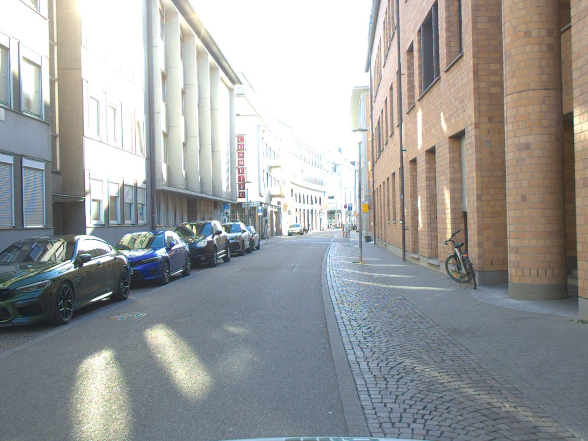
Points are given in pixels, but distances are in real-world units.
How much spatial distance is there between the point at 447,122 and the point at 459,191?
5.83ft

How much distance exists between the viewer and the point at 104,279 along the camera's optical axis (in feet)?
38.7

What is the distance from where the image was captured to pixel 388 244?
101ft

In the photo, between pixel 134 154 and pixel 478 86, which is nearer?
pixel 478 86

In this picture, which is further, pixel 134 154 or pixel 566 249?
pixel 134 154

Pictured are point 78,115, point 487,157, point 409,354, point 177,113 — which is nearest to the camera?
point 409,354

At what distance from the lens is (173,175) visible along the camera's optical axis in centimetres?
2957

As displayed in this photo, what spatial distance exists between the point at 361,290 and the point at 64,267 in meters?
6.21

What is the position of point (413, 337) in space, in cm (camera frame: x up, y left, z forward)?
(-145, -156, 774)

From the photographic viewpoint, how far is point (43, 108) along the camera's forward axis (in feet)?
52.0

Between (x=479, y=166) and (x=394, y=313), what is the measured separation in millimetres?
5046

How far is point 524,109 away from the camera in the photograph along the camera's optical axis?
413 inches

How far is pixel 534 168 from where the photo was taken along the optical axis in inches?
410

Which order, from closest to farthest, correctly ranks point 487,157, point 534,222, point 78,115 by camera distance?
point 534,222, point 487,157, point 78,115

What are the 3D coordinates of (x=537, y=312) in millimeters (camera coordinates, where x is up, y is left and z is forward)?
(-1330, -3689, 8937)

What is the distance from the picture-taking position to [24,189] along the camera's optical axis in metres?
14.7

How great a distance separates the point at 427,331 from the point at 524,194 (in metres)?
3.65

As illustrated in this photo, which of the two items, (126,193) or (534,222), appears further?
(126,193)

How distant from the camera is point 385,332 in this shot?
26.5 feet

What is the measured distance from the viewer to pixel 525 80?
10.5m

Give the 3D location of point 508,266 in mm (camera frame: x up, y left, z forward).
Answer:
(-977, -4768, 13141)

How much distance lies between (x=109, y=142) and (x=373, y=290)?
470 inches

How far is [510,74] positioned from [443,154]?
554 cm
